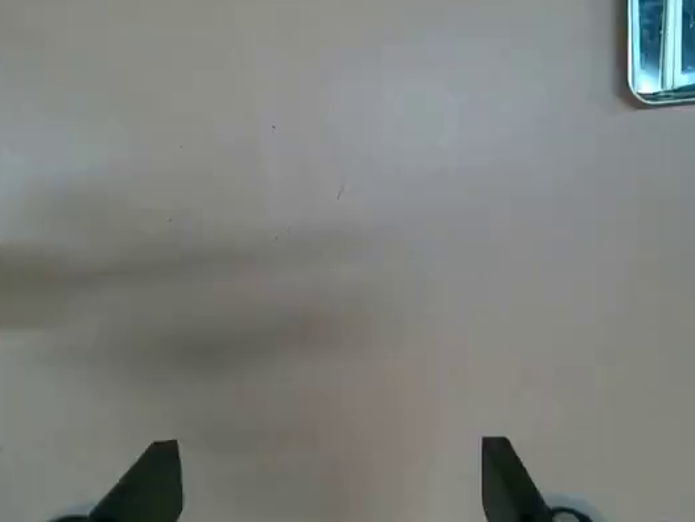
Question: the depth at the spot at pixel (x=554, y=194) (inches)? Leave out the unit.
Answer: 21.6

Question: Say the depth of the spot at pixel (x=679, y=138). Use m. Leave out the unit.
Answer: 0.532

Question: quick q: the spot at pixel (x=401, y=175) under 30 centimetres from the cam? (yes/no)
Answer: no

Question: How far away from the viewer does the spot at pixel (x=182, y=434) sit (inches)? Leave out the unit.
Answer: 24.4

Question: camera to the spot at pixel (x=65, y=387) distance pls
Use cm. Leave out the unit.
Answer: 61.7

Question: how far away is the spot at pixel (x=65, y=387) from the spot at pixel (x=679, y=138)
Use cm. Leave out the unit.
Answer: 75.2

